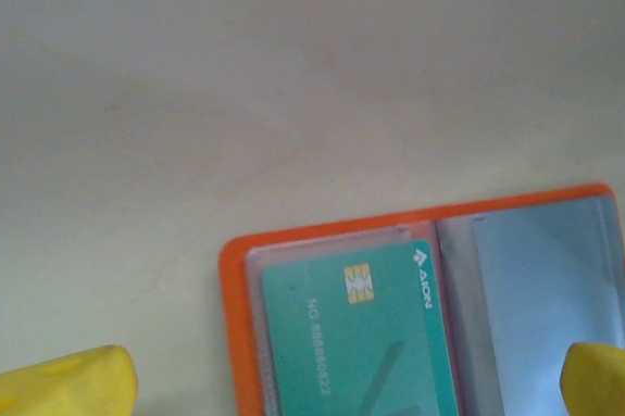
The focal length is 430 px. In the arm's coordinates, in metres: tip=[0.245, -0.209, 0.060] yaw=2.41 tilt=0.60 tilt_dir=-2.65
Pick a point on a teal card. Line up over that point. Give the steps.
Teal card: at (361, 366)
Going straight down, the gripper lands at: (321, 339)
Offset right in the picture: about 0.012 m
Offset up in the picture: about -0.009 m
Picture right, in the arm's axes = (cos(yaw), sin(yaw)) = (cos(2.41), sin(2.41)) = (-0.744, 0.668)
Picture up, in the arm's axes = (-sin(yaw), cos(yaw)) = (-0.668, -0.744)
Move = offset right * picture right + offset up * picture up = 0.012 * (-0.744, 0.668) + (-0.009) * (-0.668, -0.744) = (-0.003, 0.015) m
Target = tip + move = (0.245, -0.209) + (-0.003, 0.015) = (0.242, -0.194) m
Distance to move = sqrt((-0.003)^2 + 0.015^2) = 0.015 m
Already lined up (within 0.02 m)? 0.015 < 0.02, so yes
